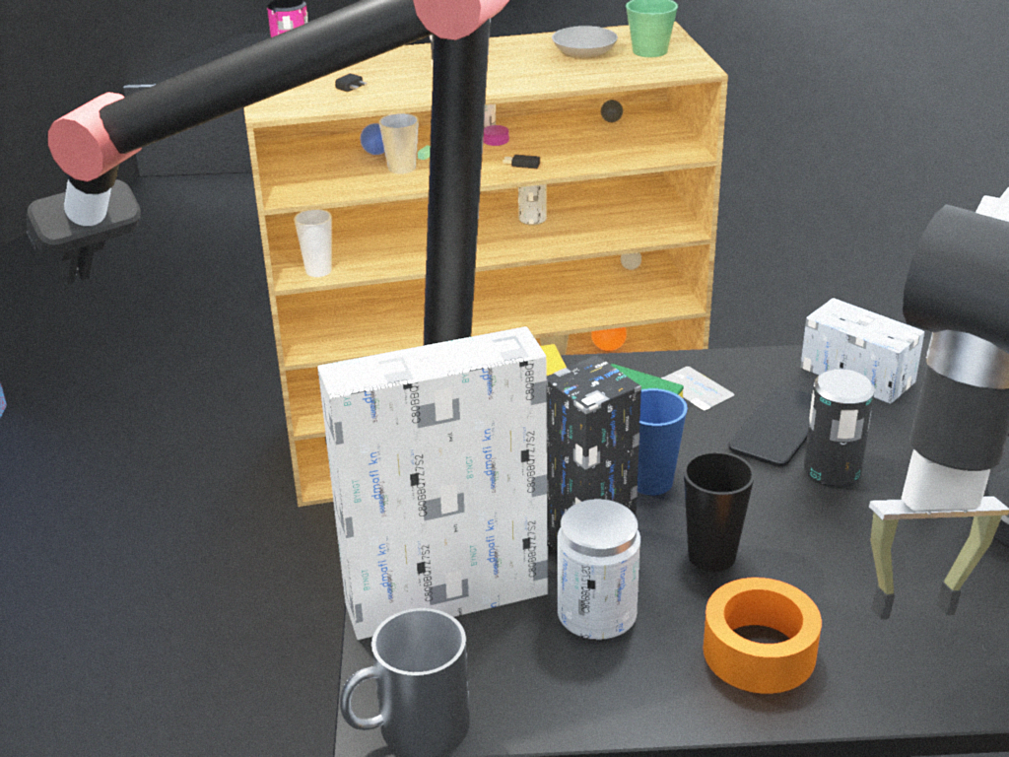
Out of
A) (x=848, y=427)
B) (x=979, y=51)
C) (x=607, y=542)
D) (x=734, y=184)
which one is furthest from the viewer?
(x=979, y=51)

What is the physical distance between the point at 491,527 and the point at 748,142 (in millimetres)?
2943

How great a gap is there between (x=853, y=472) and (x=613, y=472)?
32.7cm

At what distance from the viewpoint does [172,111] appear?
1275 millimetres

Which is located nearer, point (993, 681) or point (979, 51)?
point (993, 681)

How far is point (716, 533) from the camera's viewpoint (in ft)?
4.55

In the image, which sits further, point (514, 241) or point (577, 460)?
point (514, 241)

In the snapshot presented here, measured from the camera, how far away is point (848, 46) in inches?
185.31

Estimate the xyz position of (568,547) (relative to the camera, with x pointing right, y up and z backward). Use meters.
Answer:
(0.061, -0.163, -1.298)

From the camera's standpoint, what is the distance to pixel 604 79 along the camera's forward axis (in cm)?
231.8

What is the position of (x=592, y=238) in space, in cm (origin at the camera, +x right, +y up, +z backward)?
(16.5, 26.2, -250.7)

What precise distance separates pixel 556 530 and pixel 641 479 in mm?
140

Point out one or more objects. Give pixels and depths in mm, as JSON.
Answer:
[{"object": "cup", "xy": [659, 440], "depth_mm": 1481}, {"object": "card", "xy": [699, 388], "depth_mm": 1711}]

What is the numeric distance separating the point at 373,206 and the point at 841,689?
1.61 m

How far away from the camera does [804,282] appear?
10.910 ft

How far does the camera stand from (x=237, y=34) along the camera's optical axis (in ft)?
13.45

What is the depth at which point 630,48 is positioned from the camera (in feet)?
8.01

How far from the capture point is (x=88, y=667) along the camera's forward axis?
227.9 cm
